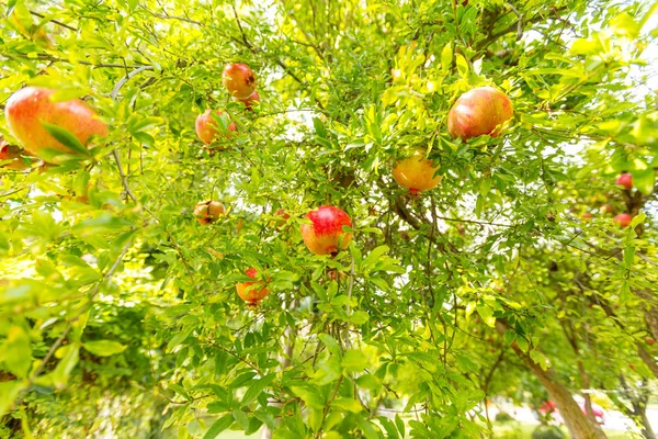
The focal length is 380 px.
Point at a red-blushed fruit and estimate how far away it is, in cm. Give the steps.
Location: (53, 114)
Endpoints: (4, 112), (106, 127)
Apparent size = √((106 − 4)² + (127 − 112)²) = 103 px
Actual size ≈ 10.0 cm
Depth = focal length × actual size ÷ apparent size = 380 × 10.0 ÷ 103 = 36.9 cm
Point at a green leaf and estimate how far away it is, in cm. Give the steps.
Location: (66, 138)
Endpoints: (42, 122), (90, 156)
Apparent size = √((90 − 42)² + (156 − 122)²) = 59 px
Actual size ≈ 4.8 cm
Depth = focal length × actual size ÷ apparent size = 380 × 4.8 ÷ 59 = 30.9 cm
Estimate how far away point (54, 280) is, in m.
0.301
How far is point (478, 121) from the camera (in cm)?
43.4
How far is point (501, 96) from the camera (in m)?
0.430
